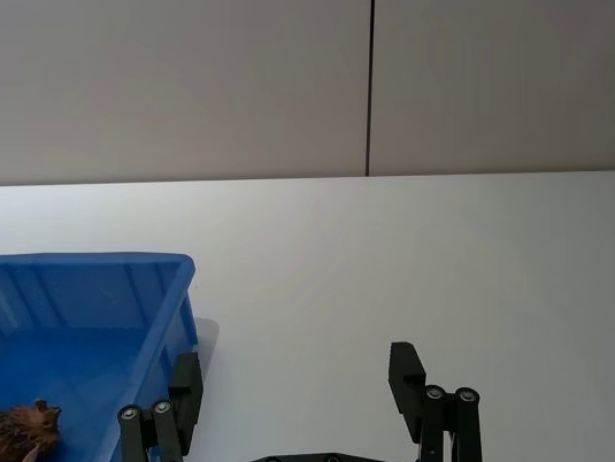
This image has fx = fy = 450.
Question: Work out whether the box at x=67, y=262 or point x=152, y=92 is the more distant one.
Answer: Looks like point x=152, y=92.

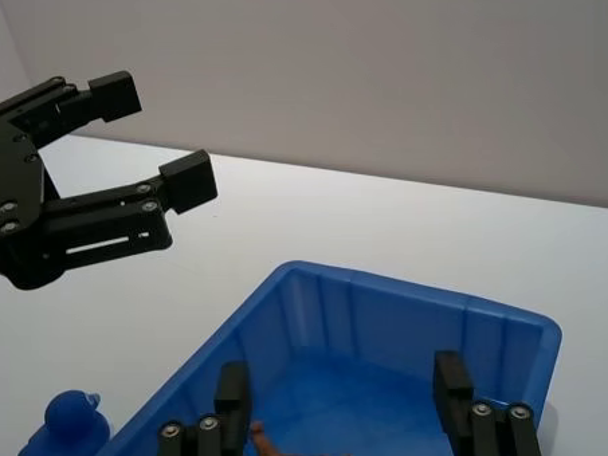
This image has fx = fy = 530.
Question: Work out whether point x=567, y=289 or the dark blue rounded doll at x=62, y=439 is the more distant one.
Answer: Looks like point x=567, y=289.

